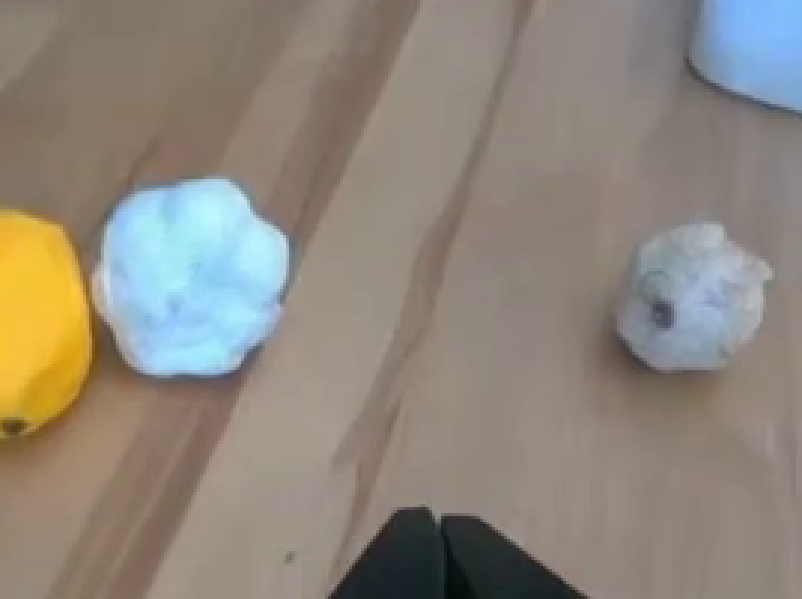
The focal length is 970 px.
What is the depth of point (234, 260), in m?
0.269
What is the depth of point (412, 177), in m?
0.358
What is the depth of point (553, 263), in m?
0.334
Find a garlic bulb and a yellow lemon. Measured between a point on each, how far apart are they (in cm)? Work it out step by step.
Garlic bulb: at (690, 317), depth ≈ 28.1 cm
Yellow lemon: at (1, 275), depth ≈ 25.9 cm
Offset across the image ≈ 19.2 cm
Depth offset = 28.1 − 25.9 = 2.2 cm
Straight-line distance = √(offset across the image² + depth offset²) = √(19.2² + 2.2²) = 19.3 cm
